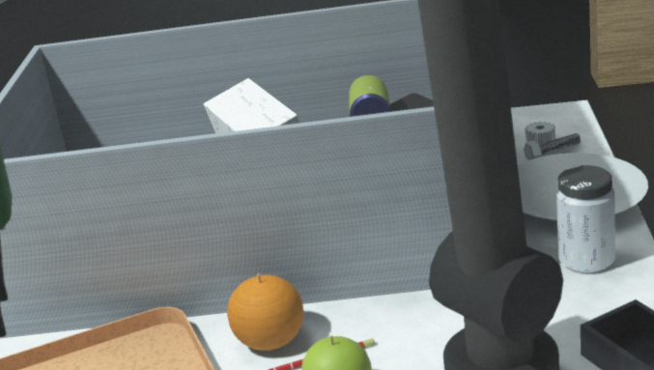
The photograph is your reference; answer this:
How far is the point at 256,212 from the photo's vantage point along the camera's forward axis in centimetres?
115.3

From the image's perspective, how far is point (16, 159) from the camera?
1126mm

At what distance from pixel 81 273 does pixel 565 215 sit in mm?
544

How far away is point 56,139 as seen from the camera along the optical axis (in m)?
1.504

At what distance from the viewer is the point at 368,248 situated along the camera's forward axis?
117.5 cm

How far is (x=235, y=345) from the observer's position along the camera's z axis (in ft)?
3.781

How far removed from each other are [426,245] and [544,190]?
262 mm

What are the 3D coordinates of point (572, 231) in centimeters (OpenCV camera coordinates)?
(27.1, 5.1, 116.6)

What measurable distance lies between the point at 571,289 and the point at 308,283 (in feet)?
0.958

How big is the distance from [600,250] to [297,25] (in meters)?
0.540

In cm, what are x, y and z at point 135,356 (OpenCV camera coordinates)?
(-20.9, 18.8, 115.2)

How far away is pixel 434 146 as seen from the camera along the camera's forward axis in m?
1.119

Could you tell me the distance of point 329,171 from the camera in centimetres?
113.1

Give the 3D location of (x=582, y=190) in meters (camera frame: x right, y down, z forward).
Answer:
(0.276, 0.006, 1.140)

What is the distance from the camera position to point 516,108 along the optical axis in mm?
1616

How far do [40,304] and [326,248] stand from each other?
0.335m

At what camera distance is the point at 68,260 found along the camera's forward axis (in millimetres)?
1178

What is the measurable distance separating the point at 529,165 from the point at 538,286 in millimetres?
459
